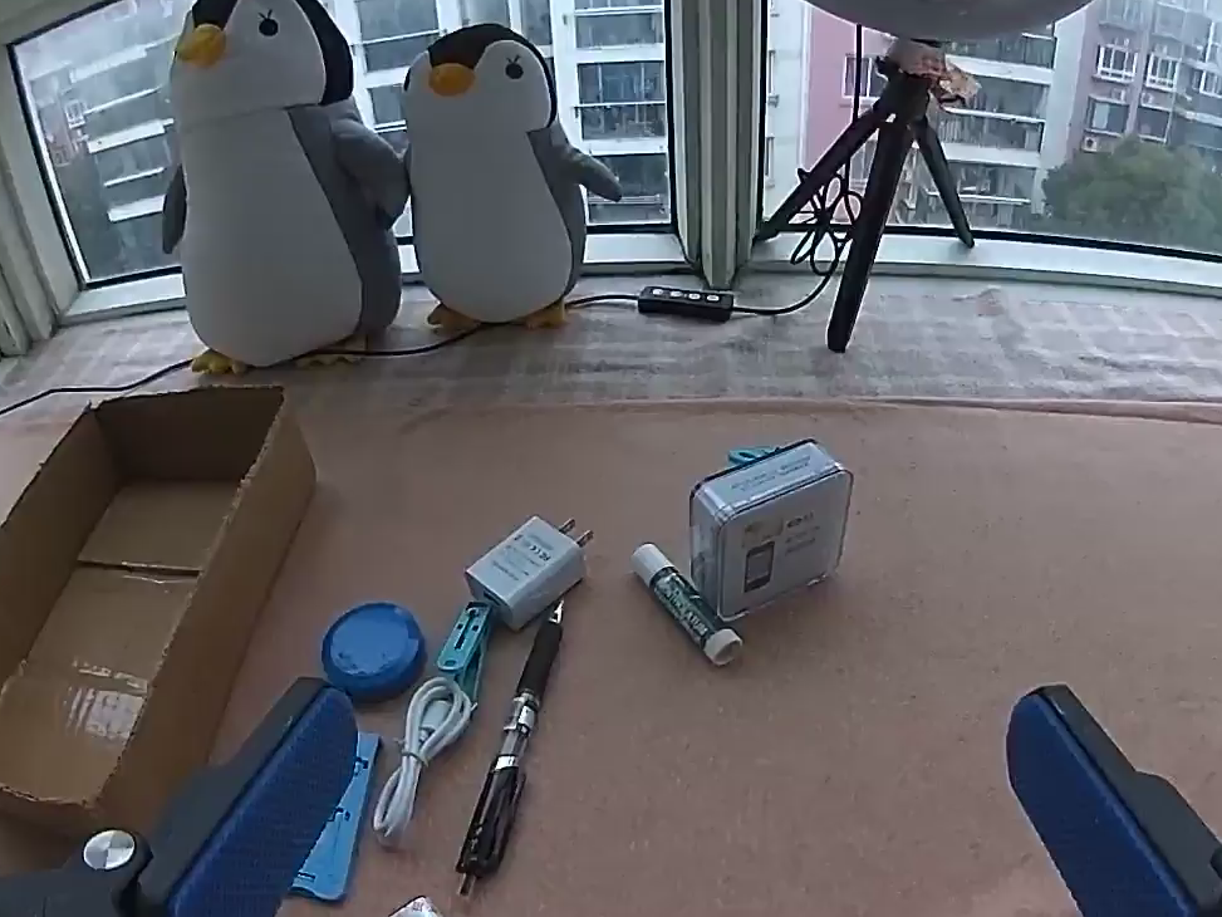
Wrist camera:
Q: Determine whether the white charger is wider than 7 cm.
A: No.
Q: Depth estimate for the cardboard box, please.
A: ~30.7 cm.
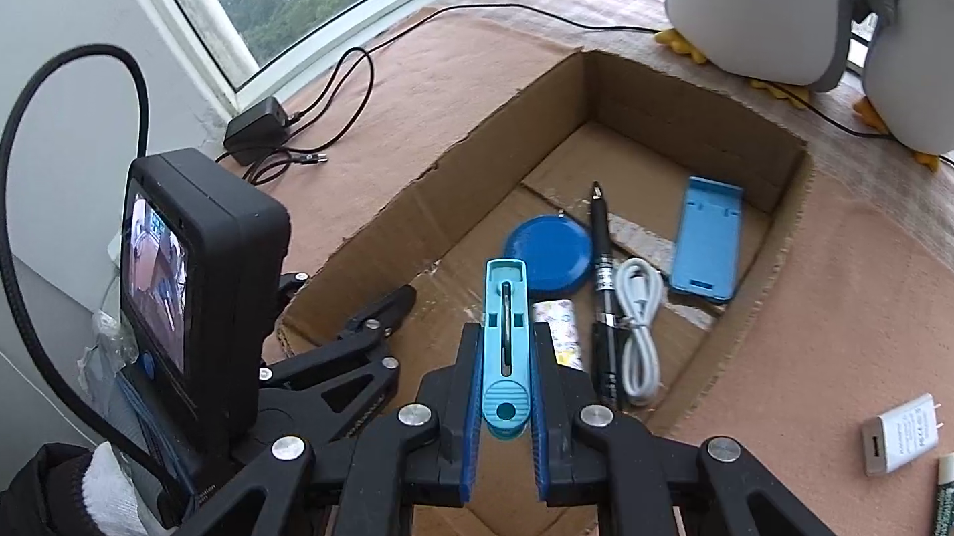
Q: Depth estimate for the small teal clip at (504, 390), please.
A: ~9.7 cm.
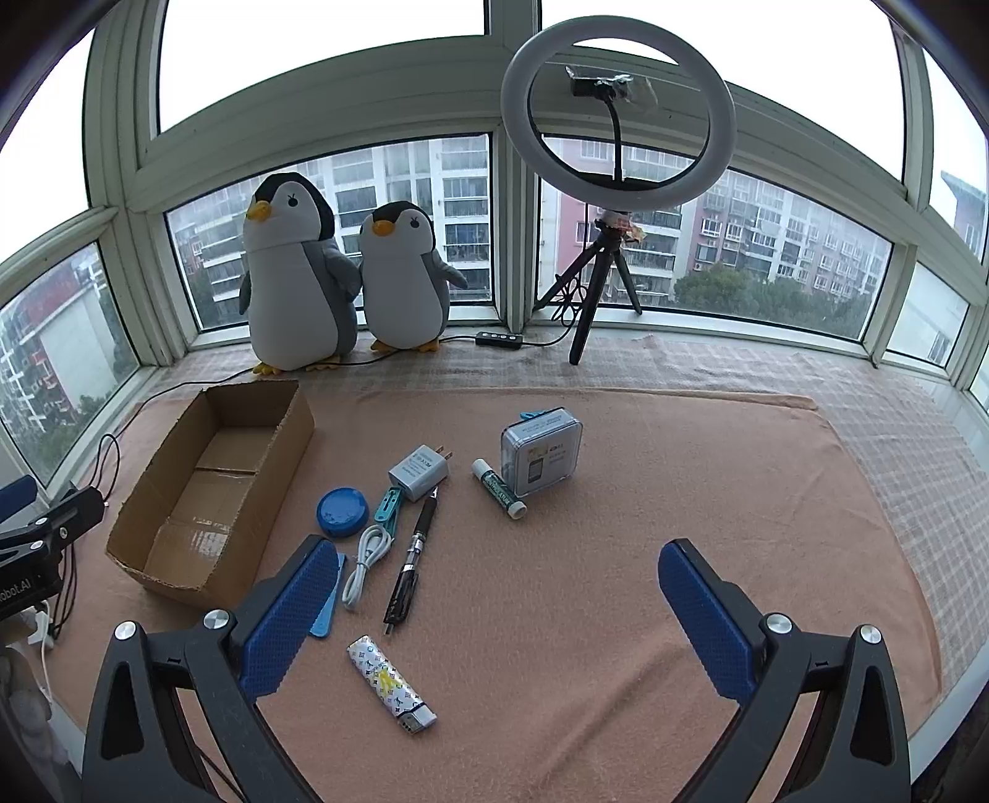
Q: Depth estimate for the patterned lighter, please.
A: ~20.1 cm.
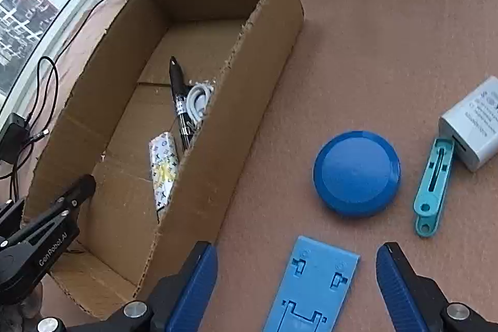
Q: Depth estimate for the box, please.
A: ~27.3 cm.
